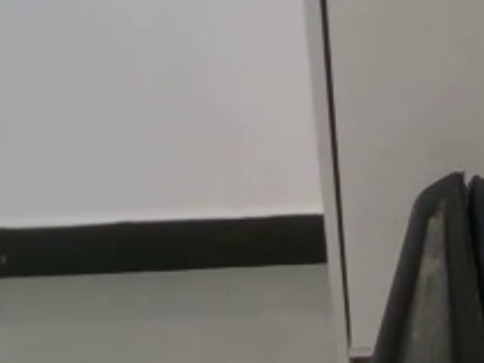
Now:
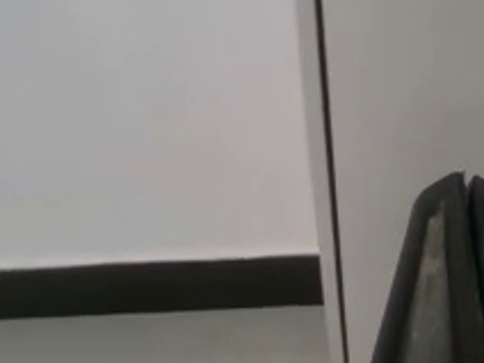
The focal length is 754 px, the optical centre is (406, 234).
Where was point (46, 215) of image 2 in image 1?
[64, 175]
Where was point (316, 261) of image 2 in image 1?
[320, 221]
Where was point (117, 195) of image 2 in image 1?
[130, 155]
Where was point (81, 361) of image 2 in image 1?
[96, 313]
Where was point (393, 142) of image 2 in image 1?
[385, 75]
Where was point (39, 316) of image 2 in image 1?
[56, 273]
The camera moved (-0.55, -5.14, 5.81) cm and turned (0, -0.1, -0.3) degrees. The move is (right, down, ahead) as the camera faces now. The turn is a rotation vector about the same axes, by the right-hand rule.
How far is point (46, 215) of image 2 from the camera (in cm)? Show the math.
Same point in image 1: (64, 175)
Lens distortion: small
Corrected for the turn = (64, 175) rotated by (0, 0.1, 0.3) degrees = (66, 173)
Disparity in y = 173 - 215 = -42 px
Pixels from centre = 173 - 234 = -61 px
Depth = (focal length * move down - pixels from centre * move ahead) / disparity = (754 * (-5.14) - (-61) * 5.81) / (-42) = (-3875.56 - (-354.41)) / (-42) = -3521.15 / (-42) = 83.8 cm
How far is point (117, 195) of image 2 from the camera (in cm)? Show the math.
Same point in image 1: (130, 155)
Lens distortion: small
Corrected for the turn = (130, 155) rotated by (0, 0.1, 0.3) degrees = (132, 154)
Disparity in y = 154 - 195 = -41 px
Pixels from centre = 154 - 234 = -80 px
Depth = (focal length * move down - pixels from centre * move ahead) / disparity = (754 * (-5.14) - (-80) * 5.81) / (-41) = (-3875.56 - (-464.8)) / (-41) = -3410.76 / (-41) = 83.2 cm
